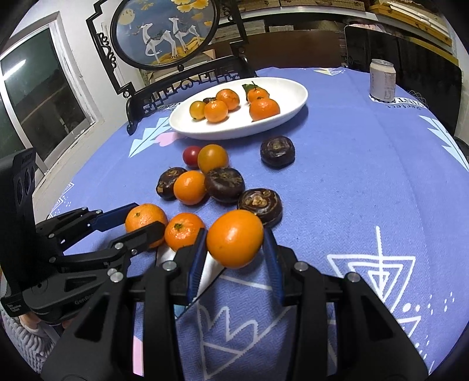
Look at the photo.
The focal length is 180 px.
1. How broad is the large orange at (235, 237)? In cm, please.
Close to 3.2 cm.
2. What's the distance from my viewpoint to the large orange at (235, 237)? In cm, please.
Roughly 10.2 cm.
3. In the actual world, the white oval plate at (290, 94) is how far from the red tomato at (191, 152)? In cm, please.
22.5 cm
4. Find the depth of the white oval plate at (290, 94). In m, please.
Somewhere near 0.302 m.
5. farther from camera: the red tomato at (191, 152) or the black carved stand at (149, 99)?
The black carved stand is the more distant one.
